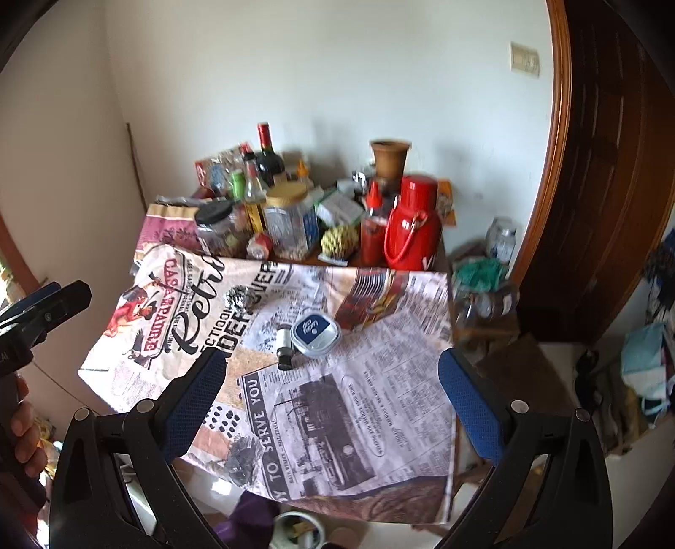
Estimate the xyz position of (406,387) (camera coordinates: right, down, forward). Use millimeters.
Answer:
(112, 157, 343)

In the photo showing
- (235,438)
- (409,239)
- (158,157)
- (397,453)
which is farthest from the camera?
(158,157)

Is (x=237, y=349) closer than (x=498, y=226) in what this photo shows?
Yes

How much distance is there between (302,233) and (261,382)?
12.68 inches

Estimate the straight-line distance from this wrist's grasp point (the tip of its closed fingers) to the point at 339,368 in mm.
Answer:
271

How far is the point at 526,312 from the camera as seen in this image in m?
1.278

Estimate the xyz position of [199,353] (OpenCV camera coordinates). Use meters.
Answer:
(-0.238, 0.135, 0.420)

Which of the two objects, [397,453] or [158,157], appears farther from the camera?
[158,157]

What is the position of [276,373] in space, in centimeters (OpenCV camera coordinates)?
(-8.3, 14.7, 38.4)

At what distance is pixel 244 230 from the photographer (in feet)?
1.992

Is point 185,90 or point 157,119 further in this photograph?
point 157,119

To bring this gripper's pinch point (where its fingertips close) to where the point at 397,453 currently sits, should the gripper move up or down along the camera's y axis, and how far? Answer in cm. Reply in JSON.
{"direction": "down", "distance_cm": 18.8}

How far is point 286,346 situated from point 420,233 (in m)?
0.286

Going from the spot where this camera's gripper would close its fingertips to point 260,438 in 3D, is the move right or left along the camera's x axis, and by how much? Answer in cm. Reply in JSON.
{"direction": "left", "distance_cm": 9.8}

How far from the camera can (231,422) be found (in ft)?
1.057

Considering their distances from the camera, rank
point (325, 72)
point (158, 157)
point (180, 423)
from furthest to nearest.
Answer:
point (158, 157) → point (325, 72) → point (180, 423)

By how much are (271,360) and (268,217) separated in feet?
0.984

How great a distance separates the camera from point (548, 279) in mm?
1217

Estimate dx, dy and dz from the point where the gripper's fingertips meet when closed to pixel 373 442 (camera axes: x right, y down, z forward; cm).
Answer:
(5.6, 17.7, 16.0)

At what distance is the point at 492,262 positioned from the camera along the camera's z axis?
65.4cm

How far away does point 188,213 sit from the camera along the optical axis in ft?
2.125

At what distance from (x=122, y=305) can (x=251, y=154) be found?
0.509 m

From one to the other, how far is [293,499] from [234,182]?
74.5 cm

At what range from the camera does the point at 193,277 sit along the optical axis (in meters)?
0.568

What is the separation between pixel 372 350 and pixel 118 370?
521 mm

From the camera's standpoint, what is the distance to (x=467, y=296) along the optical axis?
0.702m

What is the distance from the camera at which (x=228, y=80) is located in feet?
1.923
